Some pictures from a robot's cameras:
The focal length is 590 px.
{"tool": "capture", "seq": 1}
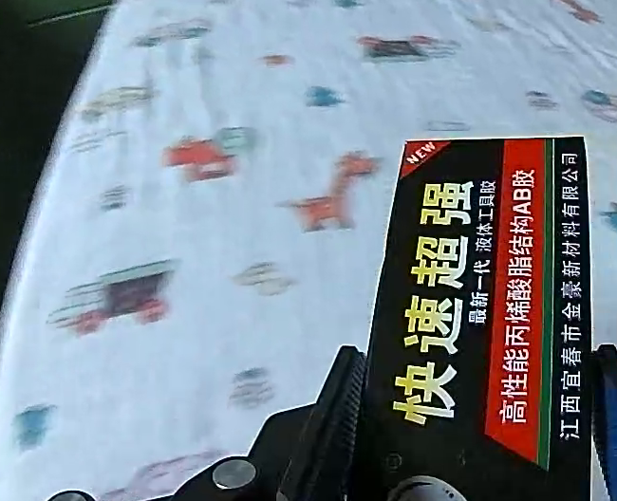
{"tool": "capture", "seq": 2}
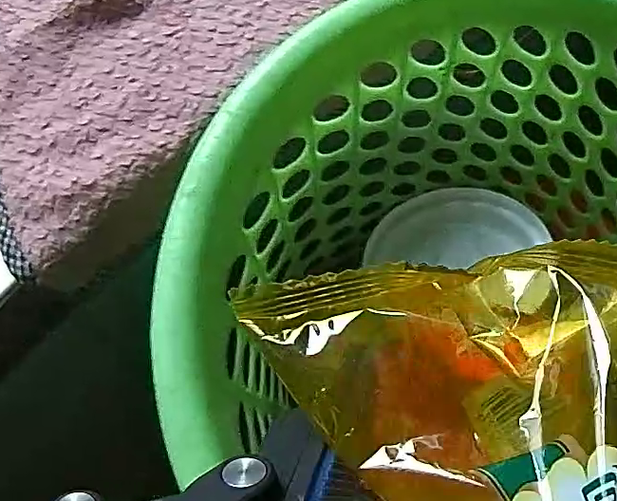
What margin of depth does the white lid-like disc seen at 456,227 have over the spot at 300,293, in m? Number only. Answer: 0.209
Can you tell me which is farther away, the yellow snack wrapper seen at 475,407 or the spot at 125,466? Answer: spot at 125,466
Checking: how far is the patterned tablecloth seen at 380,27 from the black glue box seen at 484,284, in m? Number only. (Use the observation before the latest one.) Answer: 0.269
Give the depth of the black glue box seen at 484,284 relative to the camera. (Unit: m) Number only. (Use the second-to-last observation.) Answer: 0.113
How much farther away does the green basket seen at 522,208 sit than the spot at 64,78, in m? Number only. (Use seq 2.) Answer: 0.094
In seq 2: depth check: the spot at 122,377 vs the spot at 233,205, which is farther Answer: spot at 122,377
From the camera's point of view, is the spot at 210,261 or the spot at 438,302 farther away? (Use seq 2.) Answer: spot at 210,261
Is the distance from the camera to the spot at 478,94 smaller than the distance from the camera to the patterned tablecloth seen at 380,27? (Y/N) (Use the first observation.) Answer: Y
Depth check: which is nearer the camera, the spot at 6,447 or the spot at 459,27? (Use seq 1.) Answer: spot at 6,447
